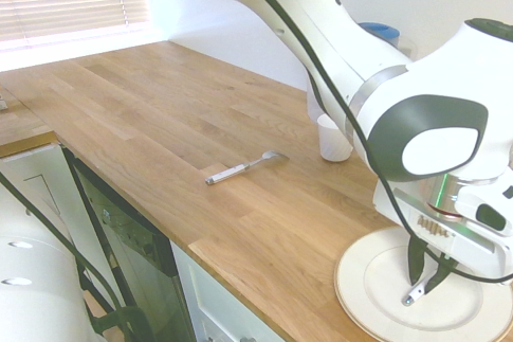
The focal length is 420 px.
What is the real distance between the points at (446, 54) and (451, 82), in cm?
2.6
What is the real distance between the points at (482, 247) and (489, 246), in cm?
0.8
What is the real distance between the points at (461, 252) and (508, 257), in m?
0.058
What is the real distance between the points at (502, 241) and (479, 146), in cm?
12.4
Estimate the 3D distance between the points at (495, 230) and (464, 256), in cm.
6.7
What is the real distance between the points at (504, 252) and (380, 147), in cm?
19.9
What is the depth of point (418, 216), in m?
0.515
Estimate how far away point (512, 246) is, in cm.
42.8
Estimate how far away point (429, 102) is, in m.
0.331
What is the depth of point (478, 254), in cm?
47.4
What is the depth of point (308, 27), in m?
0.371
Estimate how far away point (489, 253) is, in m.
0.463
